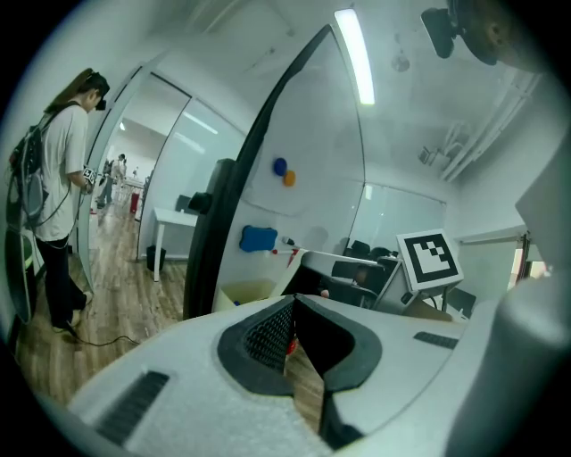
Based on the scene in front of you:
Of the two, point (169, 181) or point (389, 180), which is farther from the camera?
point (389, 180)

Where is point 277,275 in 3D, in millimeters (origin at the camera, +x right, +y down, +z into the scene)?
(-29, 113, 313)

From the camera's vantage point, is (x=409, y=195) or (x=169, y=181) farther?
(x=409, y=195)

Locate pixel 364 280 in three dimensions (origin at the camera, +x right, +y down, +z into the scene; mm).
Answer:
(86, 60, 138)

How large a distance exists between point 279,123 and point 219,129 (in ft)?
7.64

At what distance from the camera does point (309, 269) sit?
0.18 m

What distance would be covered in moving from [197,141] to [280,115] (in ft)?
7.12

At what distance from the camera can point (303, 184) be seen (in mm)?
289

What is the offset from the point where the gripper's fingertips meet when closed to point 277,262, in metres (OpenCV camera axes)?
(-0.035, 0.024, 0.185)

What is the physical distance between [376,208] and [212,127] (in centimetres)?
306.6

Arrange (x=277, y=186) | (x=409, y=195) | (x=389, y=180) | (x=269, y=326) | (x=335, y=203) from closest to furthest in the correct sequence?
(x=269, y=326) < (x=277, y=186) < (x=335, y=203) < (x=409, y=195) < (x=389, y=180)

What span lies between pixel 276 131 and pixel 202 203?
0.490 feet

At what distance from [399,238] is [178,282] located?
2.06 meters

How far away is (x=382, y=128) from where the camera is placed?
2110mm

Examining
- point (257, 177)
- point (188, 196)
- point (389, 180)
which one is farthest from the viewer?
point (389, 180)

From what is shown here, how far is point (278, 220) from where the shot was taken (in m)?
0.26

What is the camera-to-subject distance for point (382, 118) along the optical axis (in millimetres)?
1940

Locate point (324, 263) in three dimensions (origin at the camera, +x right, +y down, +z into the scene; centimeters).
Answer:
(4.6, 4.7, 17.3)

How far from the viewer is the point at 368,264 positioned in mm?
141

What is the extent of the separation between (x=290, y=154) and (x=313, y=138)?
3.72 inches

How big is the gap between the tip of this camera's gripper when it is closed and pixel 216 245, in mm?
118

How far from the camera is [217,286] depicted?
0.18 metres

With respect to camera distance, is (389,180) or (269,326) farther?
(389,180)

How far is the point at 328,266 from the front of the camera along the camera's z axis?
0.550ft

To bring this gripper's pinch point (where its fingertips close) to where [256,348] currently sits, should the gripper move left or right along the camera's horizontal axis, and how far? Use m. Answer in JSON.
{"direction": "left", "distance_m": 0.026}

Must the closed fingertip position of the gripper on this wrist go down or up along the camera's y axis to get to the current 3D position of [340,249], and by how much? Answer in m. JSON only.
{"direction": "down", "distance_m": 0.106}

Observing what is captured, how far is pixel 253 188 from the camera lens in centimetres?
18.3
